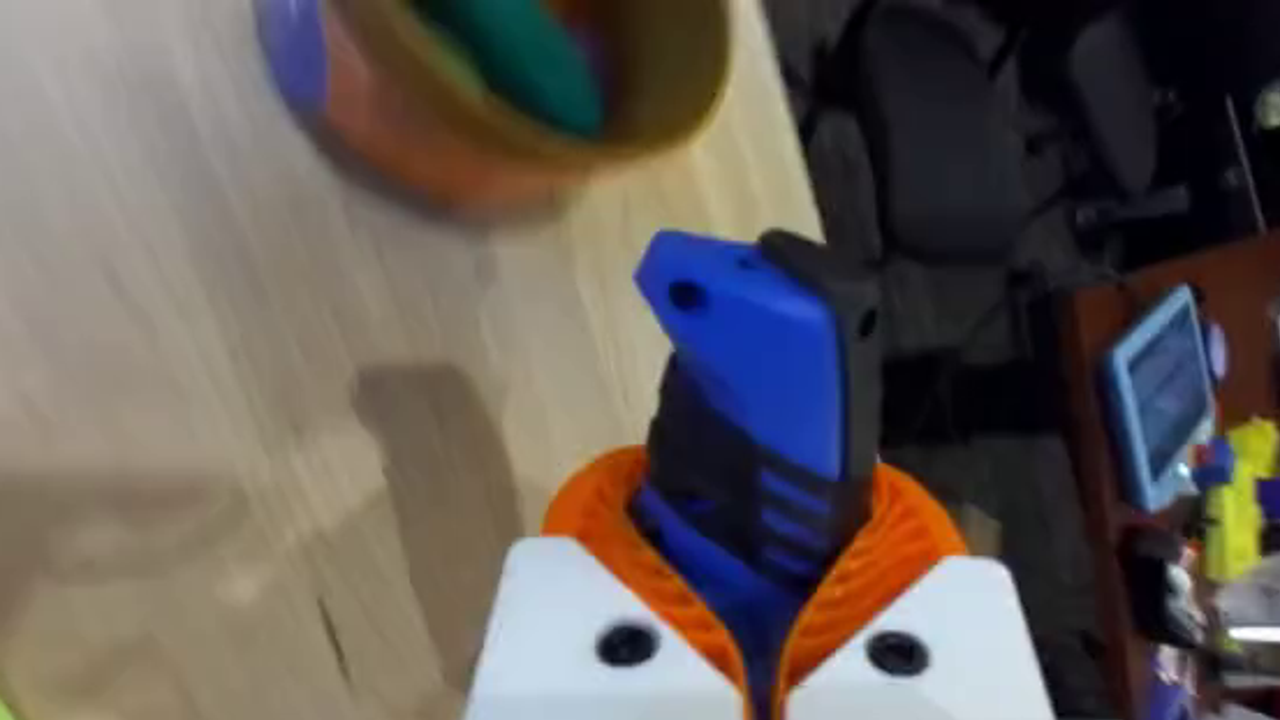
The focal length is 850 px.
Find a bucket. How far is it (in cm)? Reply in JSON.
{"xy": [457, 158], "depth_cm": 27.4}
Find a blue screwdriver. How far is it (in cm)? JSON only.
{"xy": [748, 429], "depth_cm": 16.2}
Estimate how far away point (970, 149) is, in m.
1.40
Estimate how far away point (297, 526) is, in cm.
27.4
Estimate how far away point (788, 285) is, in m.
0.16
